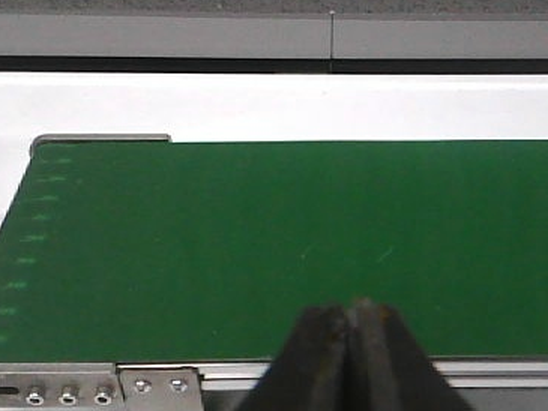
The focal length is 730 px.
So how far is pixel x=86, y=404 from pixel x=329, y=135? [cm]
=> 27cm
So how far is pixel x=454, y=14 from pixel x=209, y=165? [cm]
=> 27cm
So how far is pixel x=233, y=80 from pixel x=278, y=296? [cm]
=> 27cm
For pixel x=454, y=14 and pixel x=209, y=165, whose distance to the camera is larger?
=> Pixel x=454, y=14
